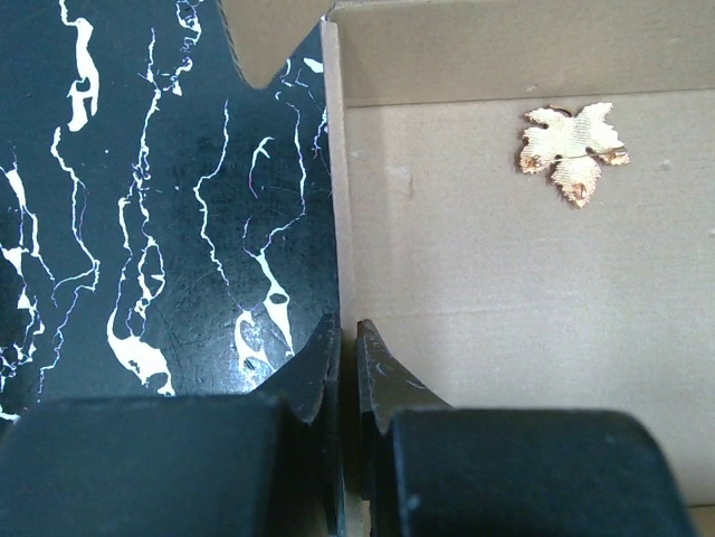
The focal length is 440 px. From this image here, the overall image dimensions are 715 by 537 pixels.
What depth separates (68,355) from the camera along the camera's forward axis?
183 mm

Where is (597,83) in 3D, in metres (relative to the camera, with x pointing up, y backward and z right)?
(0.078, -0.177, 0.098)

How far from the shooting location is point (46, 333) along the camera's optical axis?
184mm

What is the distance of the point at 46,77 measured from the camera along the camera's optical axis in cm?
19.3

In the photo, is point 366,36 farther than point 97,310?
No

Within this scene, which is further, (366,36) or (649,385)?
(649,385)

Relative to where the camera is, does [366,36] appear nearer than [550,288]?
Yes

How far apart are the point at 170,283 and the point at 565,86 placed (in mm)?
186

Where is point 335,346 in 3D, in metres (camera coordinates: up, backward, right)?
(-0.019, -0.114, -0.006)

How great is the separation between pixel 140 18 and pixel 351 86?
0.349ft

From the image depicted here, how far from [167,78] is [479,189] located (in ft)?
0.48

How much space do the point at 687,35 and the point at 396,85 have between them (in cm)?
10.4

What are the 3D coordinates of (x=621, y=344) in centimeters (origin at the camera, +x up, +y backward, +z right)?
(-3.0, -18.5, 11.2)

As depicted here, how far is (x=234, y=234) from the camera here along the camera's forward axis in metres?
0.19

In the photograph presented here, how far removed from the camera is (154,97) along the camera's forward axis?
19.3 cm

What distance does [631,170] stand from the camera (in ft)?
0.61

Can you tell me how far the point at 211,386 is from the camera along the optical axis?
0.18m

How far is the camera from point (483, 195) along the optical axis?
18.7cm

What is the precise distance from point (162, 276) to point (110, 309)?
2.6 cm

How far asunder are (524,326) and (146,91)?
0.641 ft

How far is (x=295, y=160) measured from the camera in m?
0.19
